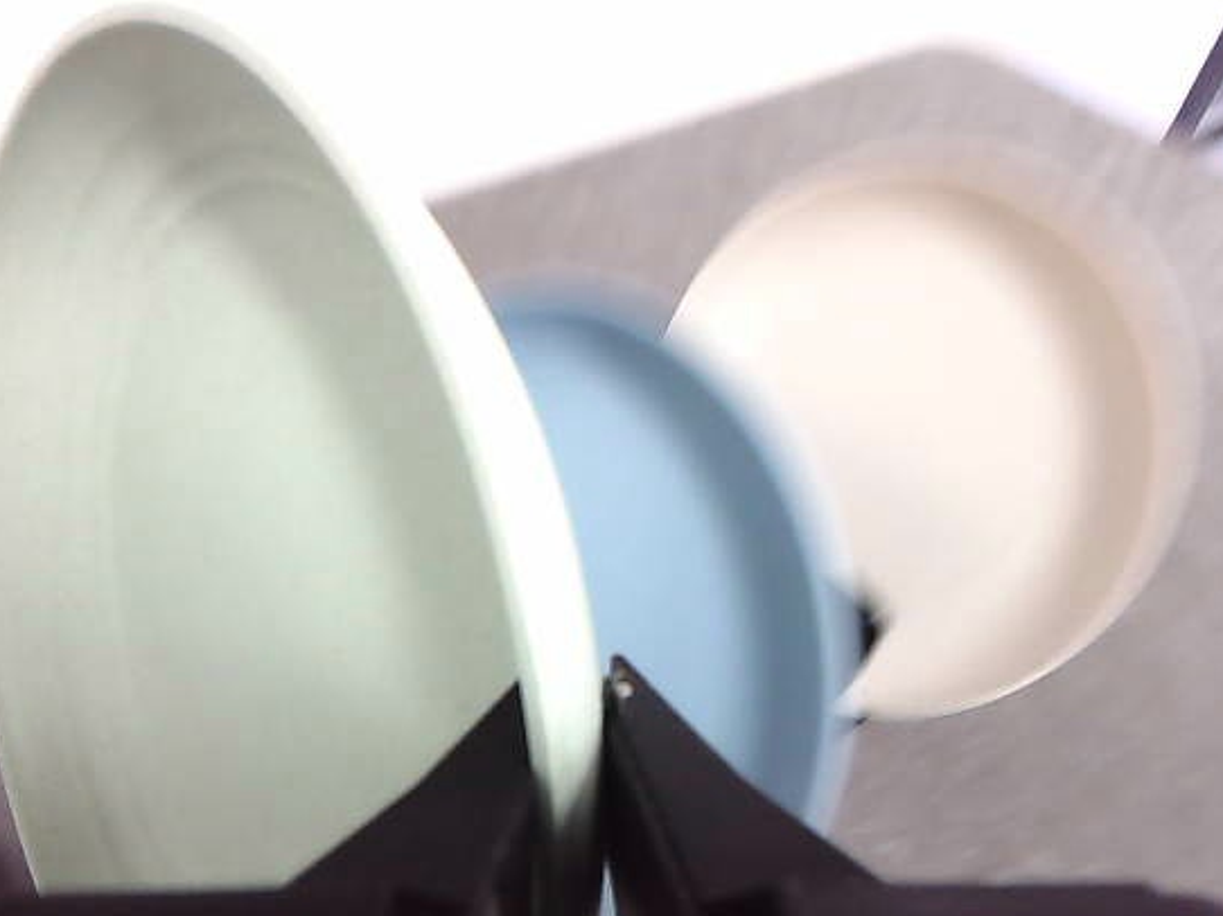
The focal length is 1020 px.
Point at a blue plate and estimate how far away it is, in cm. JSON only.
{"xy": [678, 508], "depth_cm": 29.0}
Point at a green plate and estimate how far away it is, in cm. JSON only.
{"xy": [229, 529], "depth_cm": 18.9}
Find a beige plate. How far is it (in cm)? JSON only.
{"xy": [948, 441], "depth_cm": 38.5}
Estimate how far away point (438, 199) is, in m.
0.622
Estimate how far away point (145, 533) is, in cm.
20.5
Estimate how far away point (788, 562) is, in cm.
25.6
